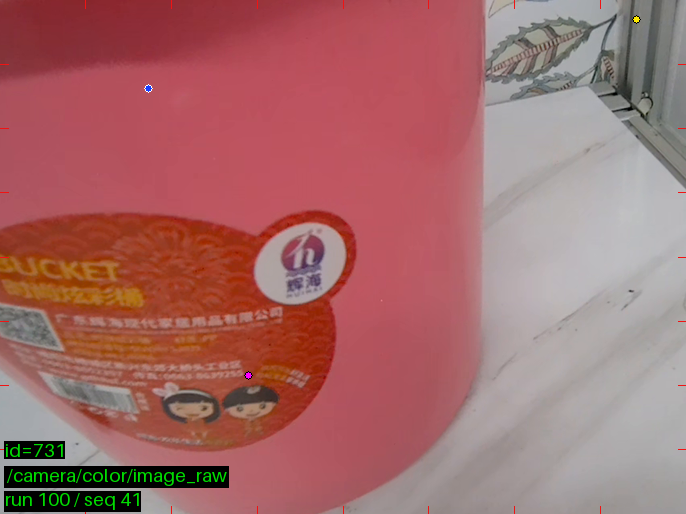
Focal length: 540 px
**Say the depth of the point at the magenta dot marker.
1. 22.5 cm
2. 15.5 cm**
2

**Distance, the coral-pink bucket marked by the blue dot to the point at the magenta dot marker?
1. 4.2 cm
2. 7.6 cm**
2

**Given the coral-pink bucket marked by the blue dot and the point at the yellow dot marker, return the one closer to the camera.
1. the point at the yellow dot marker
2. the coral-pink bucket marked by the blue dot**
2

